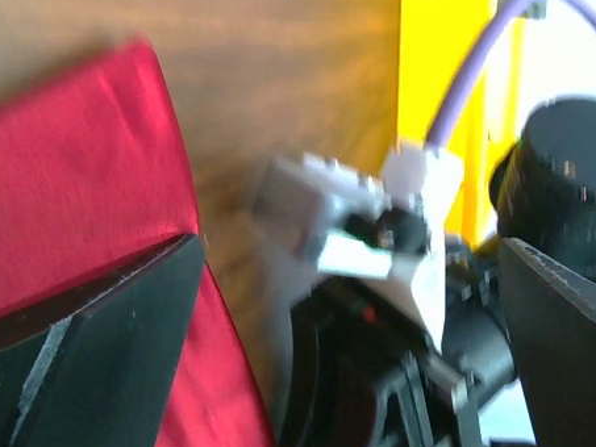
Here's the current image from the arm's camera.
| required lateral move for the red napkin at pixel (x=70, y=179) | Left |
